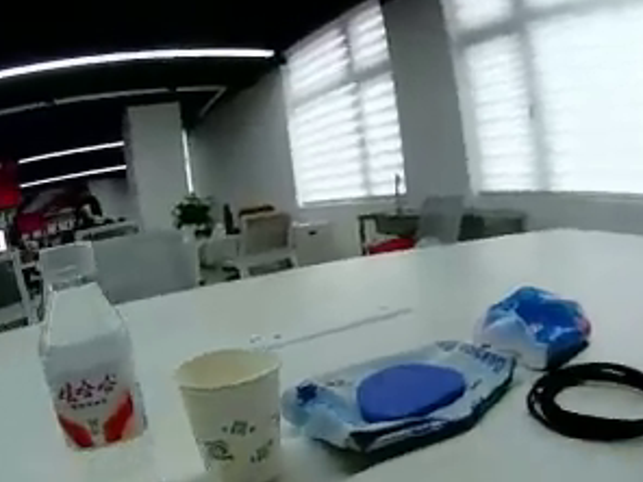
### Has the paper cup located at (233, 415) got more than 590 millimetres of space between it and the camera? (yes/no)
no

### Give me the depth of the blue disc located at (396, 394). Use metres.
I'd estimate 0.374 metres.

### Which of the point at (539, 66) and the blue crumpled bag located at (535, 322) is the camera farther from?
The farther one is the point at (539, 66).

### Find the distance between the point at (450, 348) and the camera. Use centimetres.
Estimated at 45.9 centimetres.

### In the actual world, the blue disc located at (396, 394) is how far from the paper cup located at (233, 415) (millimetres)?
Close to 168 millimetres.

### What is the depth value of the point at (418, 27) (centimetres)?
Estimated at 329.9 centimetres.

